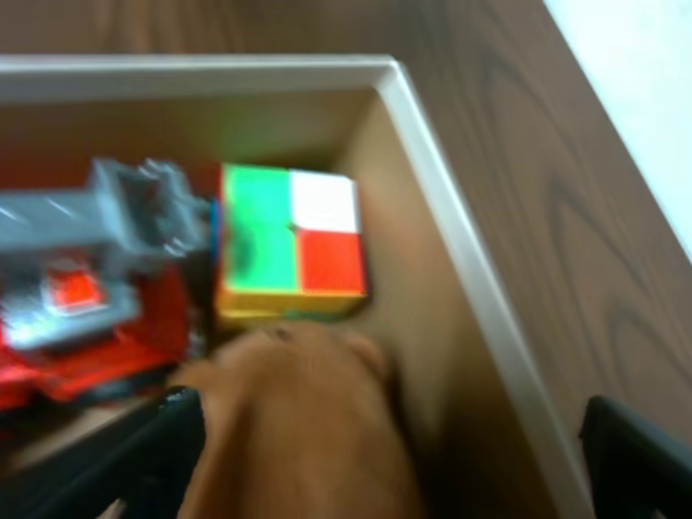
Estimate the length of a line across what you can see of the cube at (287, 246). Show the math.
True size: about 5.1 cm
Edges: (221, 243), (360, 250)
Size in pixels = sqrt((360 - 221)^2 + (250 - 243)^2) = 139 px
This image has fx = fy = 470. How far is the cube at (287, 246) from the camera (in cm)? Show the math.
Depth = focal length * true size / size in pixels = 470 * 5.1 / 139 = 17.2 cm
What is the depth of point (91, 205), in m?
0.113
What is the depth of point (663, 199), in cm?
36.1
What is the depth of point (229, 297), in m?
0.158
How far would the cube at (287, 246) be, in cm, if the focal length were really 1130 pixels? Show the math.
Depth = focal length * true size / size in pixels = 1130 * 5.1 / 139 = 41.5 cm
